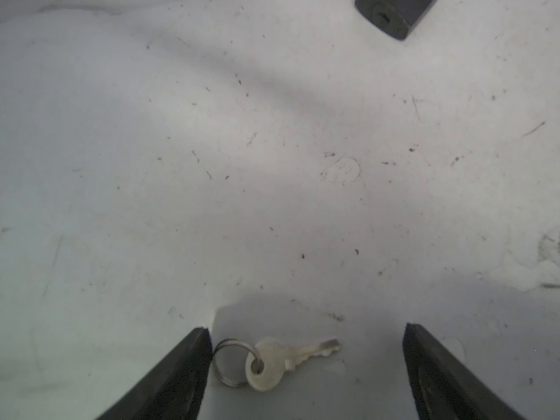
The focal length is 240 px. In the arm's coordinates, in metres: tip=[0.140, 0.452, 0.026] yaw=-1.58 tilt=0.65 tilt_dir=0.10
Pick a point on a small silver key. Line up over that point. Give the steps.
Small silver key: at (282, 357)
Where the gripper would land: (304, 331)
Offset right in the image ≈ -0.010 m
Offset up in the image ≈ -0.009 m
Image right, in the arm's axes = (cos(yaw), sin(yaw)) = (cos(-1.58), sin(-1.58)) = (-0.009, -1.000)
Image up, in the arm's axes = (-sin(yaw), cos(yaw)) = (1.000, -0.009)
Move = offset right × image right + offset up × image up = -0.010 × (-0.009, -1.000) + (-0.009) × (1.000, -0.009) = (-0.009, 0.010) m
New position = tip + move = (0.140, 0.452) + (-0.009, 0.010) = (0.131, 0.462) m
Distance to move = √((-0.009)² + 0.010²) = 0.013 m
Lined up before the move (within 0.02 m)? 0.013 < 0.02, so yes
